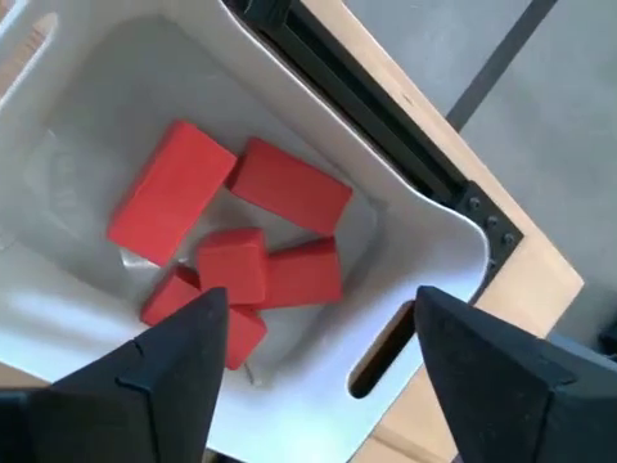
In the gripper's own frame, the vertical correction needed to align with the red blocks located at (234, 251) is 1.0 inches down.
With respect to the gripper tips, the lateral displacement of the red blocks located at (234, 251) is 1.4 inches left.
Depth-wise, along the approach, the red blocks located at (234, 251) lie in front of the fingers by 3.8 inches.
